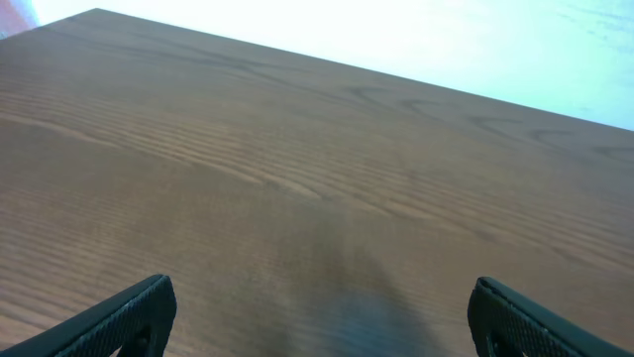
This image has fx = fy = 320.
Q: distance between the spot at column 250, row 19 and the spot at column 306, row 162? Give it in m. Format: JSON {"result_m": 0.370}
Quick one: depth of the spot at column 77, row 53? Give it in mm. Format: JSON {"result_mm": 475}
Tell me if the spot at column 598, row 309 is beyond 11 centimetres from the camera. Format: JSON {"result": true}
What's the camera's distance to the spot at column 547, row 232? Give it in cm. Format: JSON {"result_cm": 34.0}
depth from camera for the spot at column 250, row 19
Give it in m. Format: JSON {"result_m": 0.587}
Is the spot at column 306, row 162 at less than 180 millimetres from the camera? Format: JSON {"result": false}
